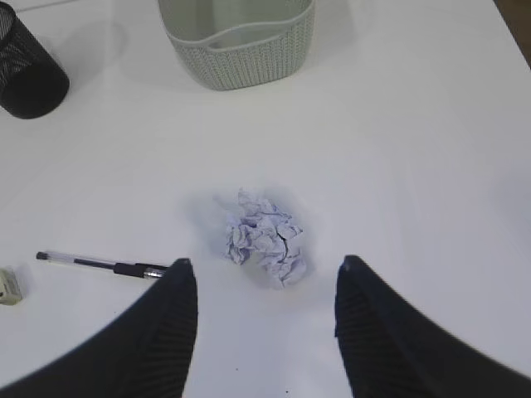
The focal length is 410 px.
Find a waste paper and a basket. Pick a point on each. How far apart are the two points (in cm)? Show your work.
Waste paper: pixel (264, 236), depth ≈ 33.5 cm
Basket: pixel (241, 58), depth ≈ 39.9 cm
Gap in the image plane ≈ 16.8 cm
Depth gap = 39.9 − 33.5 = 6.4 cm
Distance = √(gap in the image plane² + depth gap²) = √(16.8² + 6.4²) = 18.0 cm
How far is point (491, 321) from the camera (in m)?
0.327
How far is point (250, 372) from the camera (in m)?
0.334
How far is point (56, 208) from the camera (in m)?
0.423
